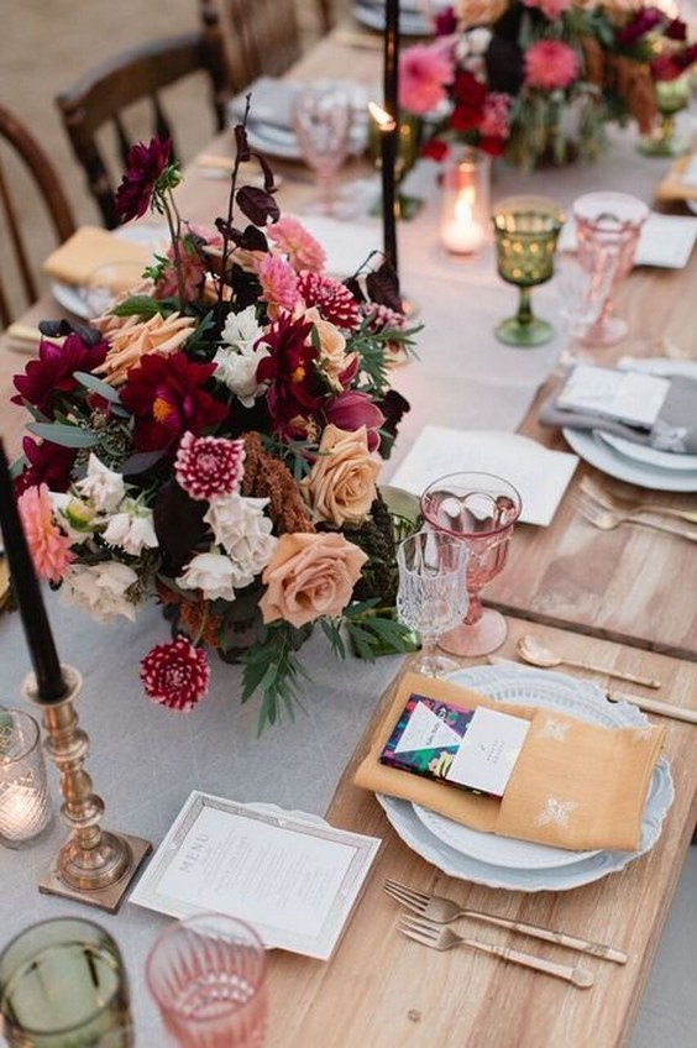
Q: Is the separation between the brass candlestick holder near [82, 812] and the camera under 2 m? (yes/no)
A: yes
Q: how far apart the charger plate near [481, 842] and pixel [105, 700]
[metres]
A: 0.40
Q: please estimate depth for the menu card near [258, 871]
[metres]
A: 1.65
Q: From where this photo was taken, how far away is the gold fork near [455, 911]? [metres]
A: 1.62
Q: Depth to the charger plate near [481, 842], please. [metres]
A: 1.65
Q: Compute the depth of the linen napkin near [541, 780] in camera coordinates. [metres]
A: 1.68
